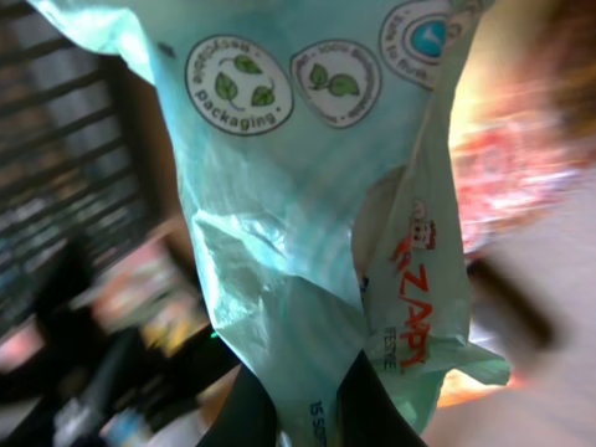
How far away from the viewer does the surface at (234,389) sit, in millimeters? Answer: roughly 67 mm
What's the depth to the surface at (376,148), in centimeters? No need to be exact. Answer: roughly 8 cm
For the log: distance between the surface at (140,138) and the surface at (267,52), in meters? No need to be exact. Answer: roughly 0.41 m
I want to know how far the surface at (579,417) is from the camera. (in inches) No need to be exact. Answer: roughly 7 in
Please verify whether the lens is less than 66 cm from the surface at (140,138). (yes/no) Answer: yes
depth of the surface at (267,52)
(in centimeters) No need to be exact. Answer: roughly 7 cm
